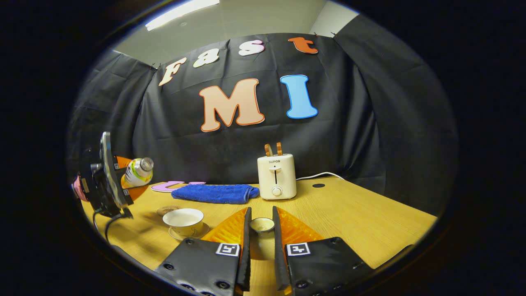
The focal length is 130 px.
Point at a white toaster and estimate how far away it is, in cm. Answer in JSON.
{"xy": [276, 173], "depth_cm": 42.7}
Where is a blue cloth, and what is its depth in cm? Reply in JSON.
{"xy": [234, 194], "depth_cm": 46.4}
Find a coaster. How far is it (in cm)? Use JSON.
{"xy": [207, 227], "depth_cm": 22.6}
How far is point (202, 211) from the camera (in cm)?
36.8
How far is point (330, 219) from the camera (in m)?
0.239
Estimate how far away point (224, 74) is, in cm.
75.0
